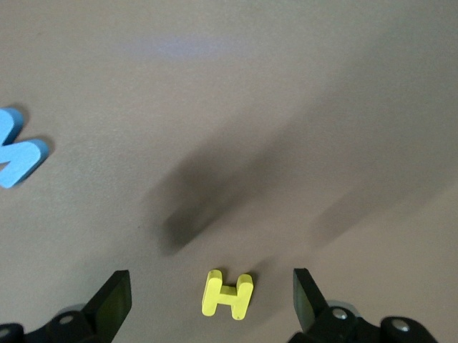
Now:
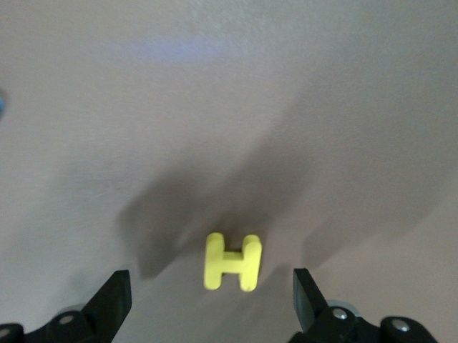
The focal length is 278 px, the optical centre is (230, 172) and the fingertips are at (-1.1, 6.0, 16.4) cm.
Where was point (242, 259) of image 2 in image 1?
[236, 294]
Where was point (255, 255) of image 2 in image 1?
[247, 292]
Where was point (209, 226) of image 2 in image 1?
[211, 261]
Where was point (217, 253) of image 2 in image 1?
[215, 288]
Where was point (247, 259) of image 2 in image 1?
[240, 294]
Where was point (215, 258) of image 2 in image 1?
[213, 292]
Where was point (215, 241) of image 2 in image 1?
[214, 277]
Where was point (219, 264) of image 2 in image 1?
[215, 296]
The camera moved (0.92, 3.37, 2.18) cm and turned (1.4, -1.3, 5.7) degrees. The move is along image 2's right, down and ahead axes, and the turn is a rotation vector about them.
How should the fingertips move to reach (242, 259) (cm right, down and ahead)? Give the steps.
Match in image 1: (236, 294)
Lens distortion: small
With the camera's turn undone = (236, 294) rotated by (-1.4, 1.3, -5.7) degrees = (255, 301)
Shift in y = 301 - 259 = 42 px
Pixels from centre = 301 - 172 = 129 px
Depth = (focal length × move down - pixels from centre × move ahead) / shift = (278 × 3.37 - 129 × 2.18) / 42 = (936.86 - 281.22) / 42 = 655.64 / 42 = 15.6 cm
Right of the camera = (x - centre x) × depth / focal length = (242 - 230) × 15.6 / 278 = 0.7 cm
Down from the camera = (y - centre y) × depth / focal length = (259 - 172) × 15.6 / 278 = 4.9 cm
From the fingertips = (right, down, depth) - fingertips = (0.7, 4.9, 15.6) - (-1.1, 6.0, 16.4) = (1.8, -1.1, -0.8) cm
Between the fingers? maybe
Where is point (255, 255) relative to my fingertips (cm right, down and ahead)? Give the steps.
Match in image 1: (247, 292)
Lens distortion: small
With the camera's turn undone = (247, 292) rotated by (-1.4, 1.3, -5.7) degrees = (266, 298)
Shift in y = 298 - 255 = 43 px
Pixels from centre = 298 - 172 = 126 px
Depth = (focal length × move down - pixels from centre × move ahead) / shift = (278 × 3.37 - 126 × 2.18) / 43 = (936.86 - 274.68) / 43 = 662.18 / 43 = 15.4 cm
Right of the camera = (x - centre x) × depth / focal length = (255 - 230) × 15.4 / 278 = 1.4 cm
Down from the camera = (y - centre y) × depth / focal length = (255 - 172) × 15.4 / 278 = 4.6 cm
From the fingertips = (right, down, depth) - fingertips = (1.4, 4.6, 15.4) - (-1.1, 6.0, 16.4) = (2.5, -1.4, -1.0) cm
Between the fingers? maybe
